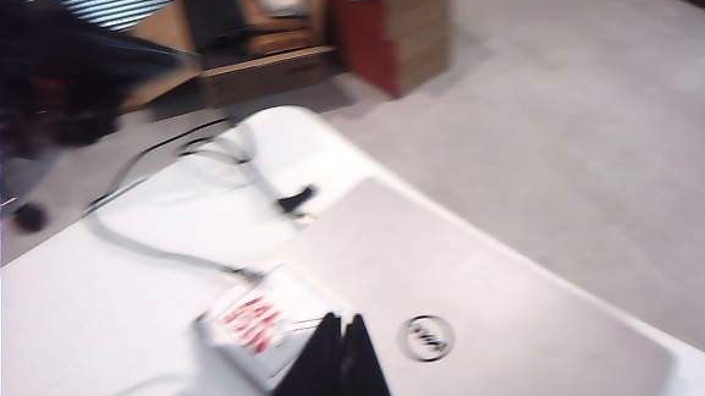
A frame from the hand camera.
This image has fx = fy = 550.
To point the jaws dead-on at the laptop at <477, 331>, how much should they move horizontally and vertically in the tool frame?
right: 0.068 m and down: 0.301 m
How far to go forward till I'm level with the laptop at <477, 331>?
approximately 0.236 m
